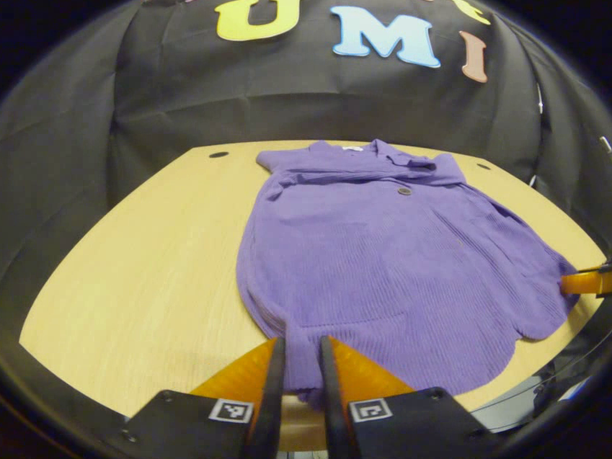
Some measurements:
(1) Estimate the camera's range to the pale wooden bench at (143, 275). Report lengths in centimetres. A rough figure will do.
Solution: Somewhere near 21 centimetres.
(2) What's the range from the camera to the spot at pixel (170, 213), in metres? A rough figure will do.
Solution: The camera is 0.34 metres from the spot at pixel (170, 213).
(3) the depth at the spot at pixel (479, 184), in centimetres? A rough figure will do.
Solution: 47 centimetres, roughly.
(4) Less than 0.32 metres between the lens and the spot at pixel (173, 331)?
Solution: yes
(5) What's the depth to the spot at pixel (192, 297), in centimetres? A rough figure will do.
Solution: Roughly 19 centimetres.
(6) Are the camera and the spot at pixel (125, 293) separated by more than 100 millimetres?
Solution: yes
